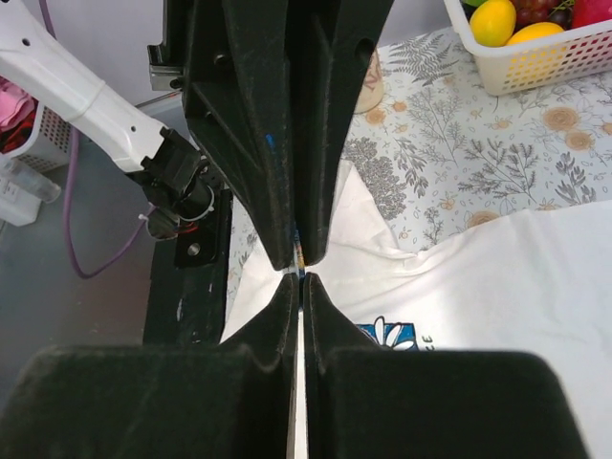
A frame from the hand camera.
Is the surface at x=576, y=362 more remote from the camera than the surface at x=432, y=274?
No.
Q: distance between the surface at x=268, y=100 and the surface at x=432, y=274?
Straight line: 35.7 centimeters.
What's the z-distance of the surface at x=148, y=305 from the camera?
About 53.8 centimeters.
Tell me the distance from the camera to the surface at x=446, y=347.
Close to 39.0 centimeters.
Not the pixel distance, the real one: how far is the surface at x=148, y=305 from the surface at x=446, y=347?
roughly 40.1 centimeters
